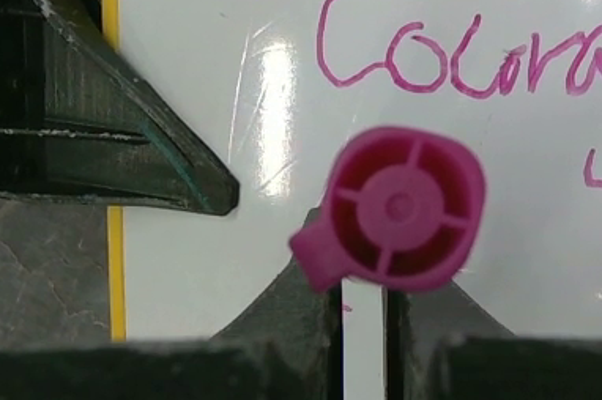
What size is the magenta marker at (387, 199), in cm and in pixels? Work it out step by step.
Real span ≈ 1.8 cm
Edge pixels: (387, 128), (387, 287)
Span in the image = 287 - 128 = 159 px
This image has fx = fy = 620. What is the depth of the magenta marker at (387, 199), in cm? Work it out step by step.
Depth = focal length · real span / span in the image = 620 · 1.8 / 159 = 7.0 cm
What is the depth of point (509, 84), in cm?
18.5
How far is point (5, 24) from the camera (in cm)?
19.8
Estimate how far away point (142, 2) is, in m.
0.208
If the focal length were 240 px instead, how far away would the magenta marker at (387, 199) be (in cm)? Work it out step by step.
Depth = focal length · real span / span in the image = 240 · 1.8 / 159 = 2.7 cm
